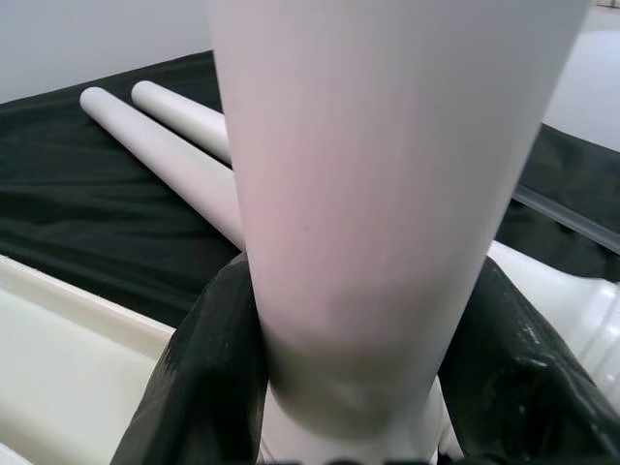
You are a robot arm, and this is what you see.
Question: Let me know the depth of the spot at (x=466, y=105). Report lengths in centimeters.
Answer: 4.8

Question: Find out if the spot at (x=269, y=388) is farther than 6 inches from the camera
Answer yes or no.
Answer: no

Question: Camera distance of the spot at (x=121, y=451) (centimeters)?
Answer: 5.6

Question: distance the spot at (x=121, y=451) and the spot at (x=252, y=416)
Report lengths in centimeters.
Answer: 1.9

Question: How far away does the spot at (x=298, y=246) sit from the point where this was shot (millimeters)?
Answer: 53

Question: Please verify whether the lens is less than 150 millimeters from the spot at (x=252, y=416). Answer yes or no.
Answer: yes

